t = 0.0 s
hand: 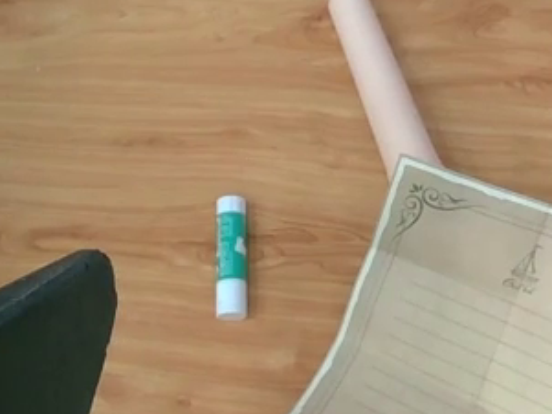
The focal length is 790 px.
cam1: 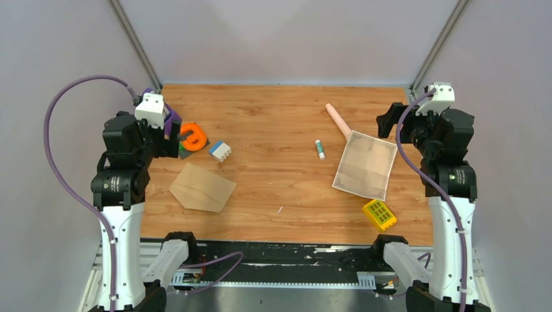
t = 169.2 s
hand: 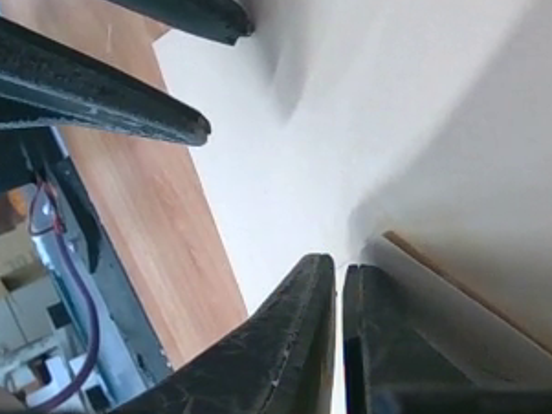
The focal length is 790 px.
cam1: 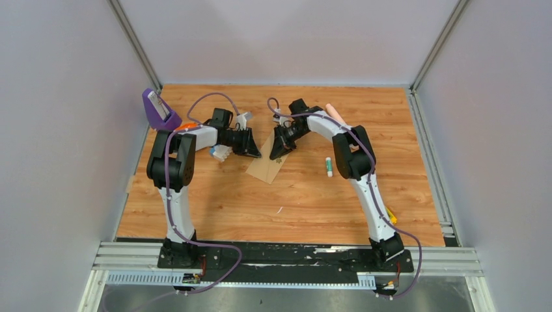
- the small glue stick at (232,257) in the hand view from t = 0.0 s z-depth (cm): 52.1
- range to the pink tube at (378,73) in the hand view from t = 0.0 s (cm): 53.1
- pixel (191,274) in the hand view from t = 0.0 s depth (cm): 54.4
